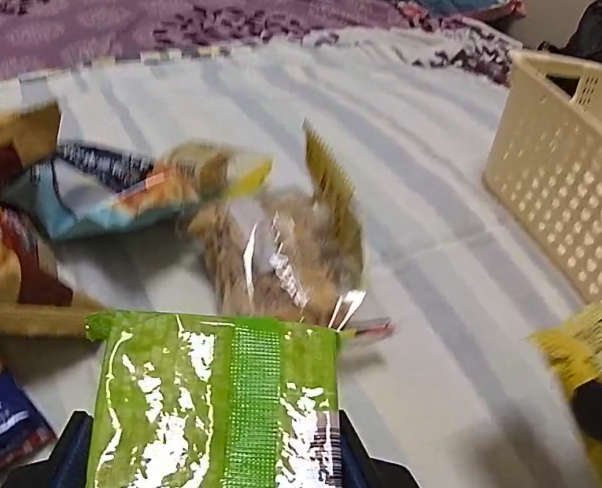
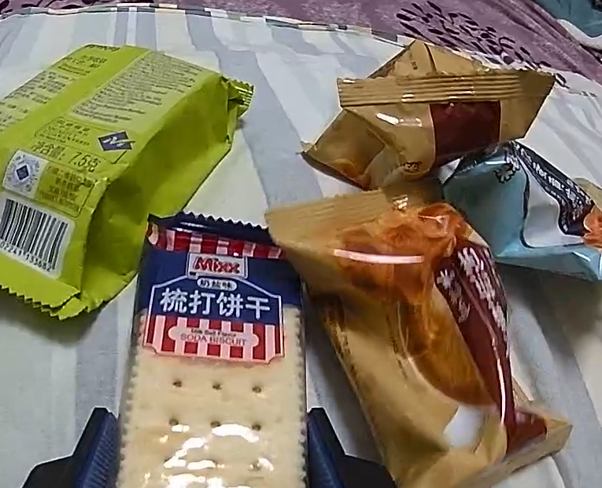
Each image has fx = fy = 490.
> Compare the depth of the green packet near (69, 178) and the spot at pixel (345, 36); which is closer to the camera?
green packet near (69, 178)
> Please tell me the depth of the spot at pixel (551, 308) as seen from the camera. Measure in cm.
18.5
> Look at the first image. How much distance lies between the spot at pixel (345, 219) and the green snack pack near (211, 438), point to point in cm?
14.2
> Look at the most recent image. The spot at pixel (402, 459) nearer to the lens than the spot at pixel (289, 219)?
Yep
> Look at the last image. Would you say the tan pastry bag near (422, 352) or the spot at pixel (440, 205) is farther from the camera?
spot at pixel (440, 205)
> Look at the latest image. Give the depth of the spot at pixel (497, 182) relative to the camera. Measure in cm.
16.4
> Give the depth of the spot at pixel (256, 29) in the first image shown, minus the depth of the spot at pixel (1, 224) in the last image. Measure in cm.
60.4
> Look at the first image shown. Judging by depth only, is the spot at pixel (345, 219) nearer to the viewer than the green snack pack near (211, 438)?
Nope
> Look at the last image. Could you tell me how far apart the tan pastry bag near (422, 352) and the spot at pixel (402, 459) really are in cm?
2.8
